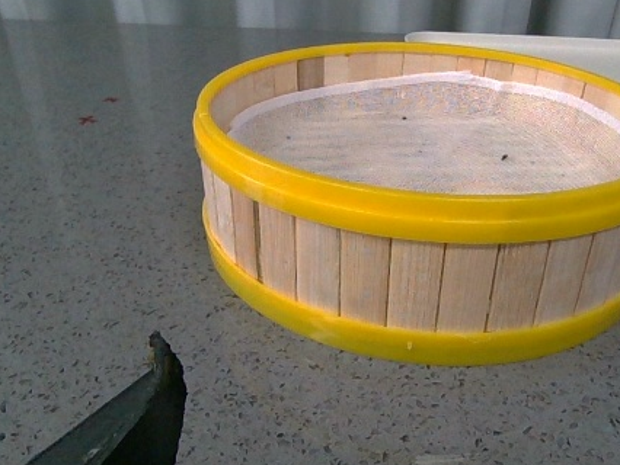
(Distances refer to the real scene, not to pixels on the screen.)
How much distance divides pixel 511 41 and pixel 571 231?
0.547m

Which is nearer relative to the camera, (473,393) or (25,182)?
(473,393)

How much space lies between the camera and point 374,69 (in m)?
0.364

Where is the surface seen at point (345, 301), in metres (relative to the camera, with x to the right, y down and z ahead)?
(0.013, 0.025, 0.205)

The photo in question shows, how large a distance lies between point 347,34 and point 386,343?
0.583 meters

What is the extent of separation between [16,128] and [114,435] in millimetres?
388

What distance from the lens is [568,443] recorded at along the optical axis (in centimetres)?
17.4

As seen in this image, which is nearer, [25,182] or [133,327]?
[133,327]

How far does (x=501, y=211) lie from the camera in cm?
17.8

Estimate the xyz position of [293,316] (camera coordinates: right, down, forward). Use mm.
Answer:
(-6, 32, 220)

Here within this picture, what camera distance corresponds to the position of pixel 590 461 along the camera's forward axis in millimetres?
168

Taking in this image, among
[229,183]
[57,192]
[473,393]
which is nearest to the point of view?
[473,393]

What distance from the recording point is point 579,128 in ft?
1.027

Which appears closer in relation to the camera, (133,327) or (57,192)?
(133,327)

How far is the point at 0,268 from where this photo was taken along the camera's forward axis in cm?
26.6

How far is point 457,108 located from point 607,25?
17.88 inches

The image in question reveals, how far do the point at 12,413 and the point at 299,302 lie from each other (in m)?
0.099

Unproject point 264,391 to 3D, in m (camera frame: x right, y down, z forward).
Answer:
(-0.015, 0.054, 0.198)

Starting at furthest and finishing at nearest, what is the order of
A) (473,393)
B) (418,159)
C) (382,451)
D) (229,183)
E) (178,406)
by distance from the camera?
(418,159)
(229,183)
(473,393)
(382,451)
(178,406)

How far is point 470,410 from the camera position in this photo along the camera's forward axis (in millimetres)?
188

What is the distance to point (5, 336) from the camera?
0.738 feet

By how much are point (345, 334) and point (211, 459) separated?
0.210 ft

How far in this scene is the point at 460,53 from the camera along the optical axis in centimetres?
35.8
